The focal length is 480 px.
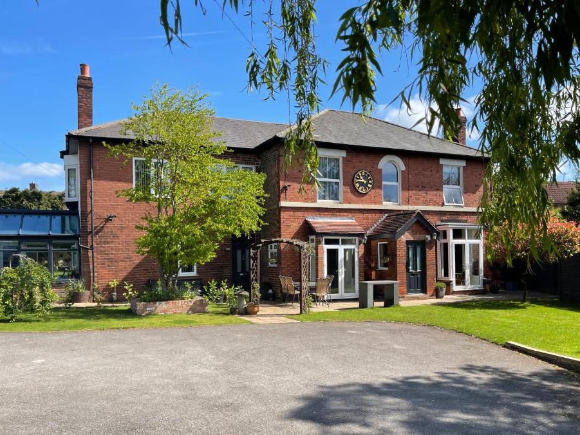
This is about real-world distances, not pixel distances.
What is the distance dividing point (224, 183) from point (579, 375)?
10.7 m

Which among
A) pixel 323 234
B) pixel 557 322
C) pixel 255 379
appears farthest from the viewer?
pixel 323 234

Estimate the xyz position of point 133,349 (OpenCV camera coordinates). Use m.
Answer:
(-3.01, 2.54, 9.40)

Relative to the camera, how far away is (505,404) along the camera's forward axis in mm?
5895

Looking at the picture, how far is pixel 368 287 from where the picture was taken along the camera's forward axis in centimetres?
1588

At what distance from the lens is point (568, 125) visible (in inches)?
211

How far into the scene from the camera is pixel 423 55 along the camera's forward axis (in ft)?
12.8

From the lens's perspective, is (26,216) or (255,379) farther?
(26,216)

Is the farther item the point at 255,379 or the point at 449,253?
the point at 449,253

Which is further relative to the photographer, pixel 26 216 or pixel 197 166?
pixel 26 216

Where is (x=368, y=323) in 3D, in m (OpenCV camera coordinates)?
(2.07, 2.78, 12.63)

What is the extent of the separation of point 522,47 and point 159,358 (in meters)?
7.29

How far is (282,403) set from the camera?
5.91m

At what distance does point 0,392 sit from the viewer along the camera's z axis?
21.1 ft

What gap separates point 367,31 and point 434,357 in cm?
629

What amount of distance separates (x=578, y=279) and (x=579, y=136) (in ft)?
43.6

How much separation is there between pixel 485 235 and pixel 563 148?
53.0 ft

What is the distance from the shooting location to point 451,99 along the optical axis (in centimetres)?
400

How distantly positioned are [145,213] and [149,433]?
14.5 m

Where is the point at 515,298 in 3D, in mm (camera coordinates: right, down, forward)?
(8623, 3083, 18158)

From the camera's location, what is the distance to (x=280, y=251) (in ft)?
58.8

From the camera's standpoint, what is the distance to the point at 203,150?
1556cm

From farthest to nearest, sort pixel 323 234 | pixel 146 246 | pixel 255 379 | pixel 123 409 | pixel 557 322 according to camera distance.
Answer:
pixel 323 234, pixel 146 246, pixel 557 322, pixel 255 379, pixel 123 409
